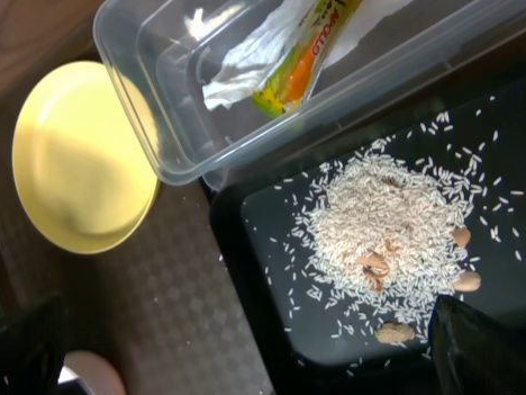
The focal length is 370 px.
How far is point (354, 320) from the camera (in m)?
0.28
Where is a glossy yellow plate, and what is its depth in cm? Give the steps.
Location: (84, 177)
Edge pixels: (38, 83), (115, 245)
Span in pixels = sqrt((115 - 38)^2 + (245 - 83)^2) = 179 px
Real span ≈ 18.2 cm
Depth = focal length * real span / span in pixels = 370 * 18.2 / 179 = 37.6 cm
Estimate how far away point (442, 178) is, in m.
0.26
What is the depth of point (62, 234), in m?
0.38
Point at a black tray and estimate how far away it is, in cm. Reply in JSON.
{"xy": [250, 200], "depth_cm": 31.2}
